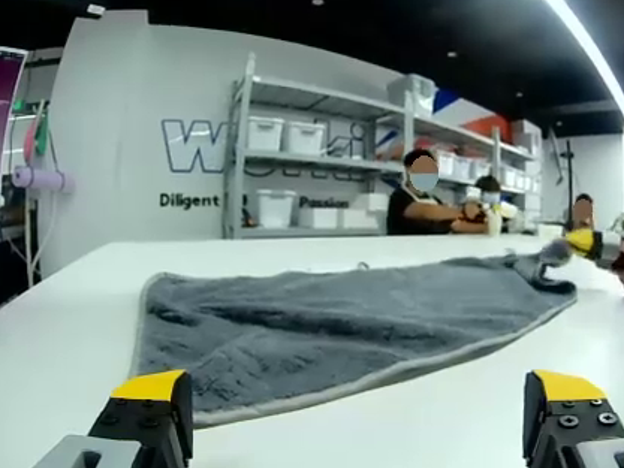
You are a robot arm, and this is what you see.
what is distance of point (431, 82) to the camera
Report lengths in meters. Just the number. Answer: 2.91
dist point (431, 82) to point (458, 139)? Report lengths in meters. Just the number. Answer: 0.91
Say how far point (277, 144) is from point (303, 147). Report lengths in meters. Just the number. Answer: 0.20
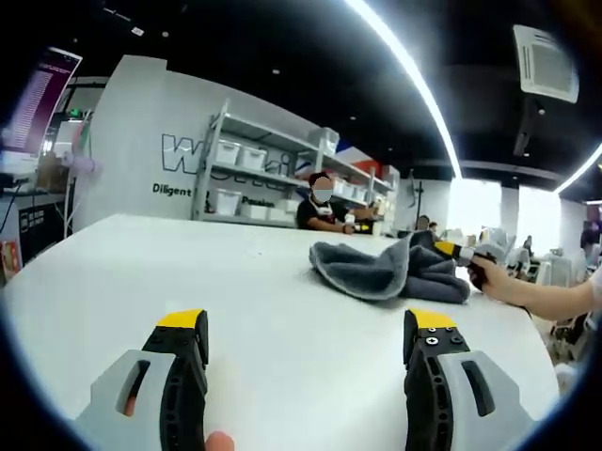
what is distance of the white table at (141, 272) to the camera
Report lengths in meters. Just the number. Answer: 0.21
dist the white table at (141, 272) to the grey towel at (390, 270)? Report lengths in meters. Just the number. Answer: 0.40
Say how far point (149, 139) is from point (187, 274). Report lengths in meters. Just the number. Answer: 2.57
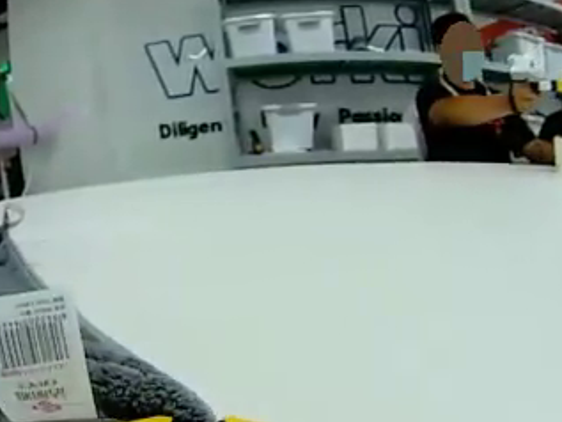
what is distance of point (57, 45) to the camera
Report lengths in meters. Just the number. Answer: 2.28
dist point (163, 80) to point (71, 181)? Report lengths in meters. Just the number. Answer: 1.03
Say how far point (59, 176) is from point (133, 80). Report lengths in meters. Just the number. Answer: 0.93
